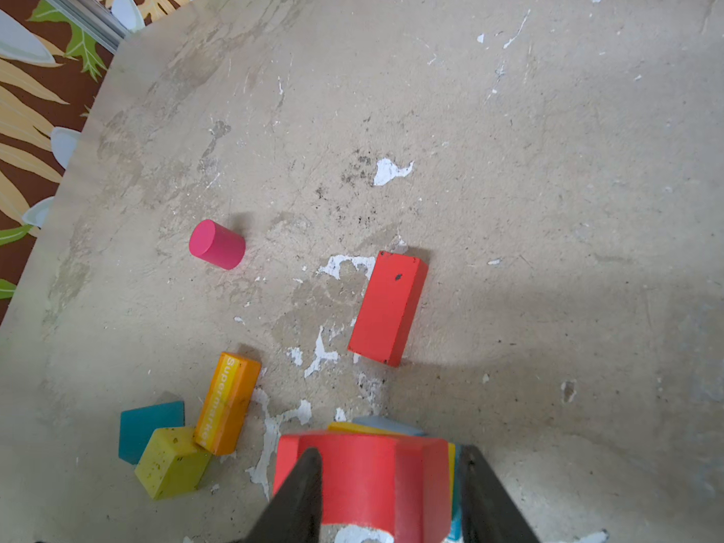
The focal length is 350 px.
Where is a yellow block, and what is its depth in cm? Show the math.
Location: (171, 466)
Edges: (145, 449), (201, 476)
Size in pixels = sqrt((201 - 145)**2 + (476 - 449)**2) = 62 px
Physical size ~ 3.9 cm
Distance = focal length * physical size / size in pixels = 350 * 3.9 / 62 = 22.0 cm
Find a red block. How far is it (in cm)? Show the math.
Location: (379, 338)
Edges: (372, 359), (406, 256)
Size in pixels = sqrt((406 - 372)**2 + (359 - 256)**2) = 108 px
Physical size ~ 5.8 cm
Distance = focal length * physical size / size in pixels = 350 * 5.8 / 108 = 18.8 cm
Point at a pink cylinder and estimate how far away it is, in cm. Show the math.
Location: (216, 244)
Edges: (208, 262), (226, 228)
Size in pixels = sqrt((226 - 208)**2 + (262 - 228)**2) = 38 px
Physical size ~ 2.8 cm
Distance = focal length * physical size / size in pixels = 350 * 2.8 / 38 = 25.8 cm
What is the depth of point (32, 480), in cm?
32.6
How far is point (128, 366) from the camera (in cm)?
31.3
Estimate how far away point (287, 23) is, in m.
0.369
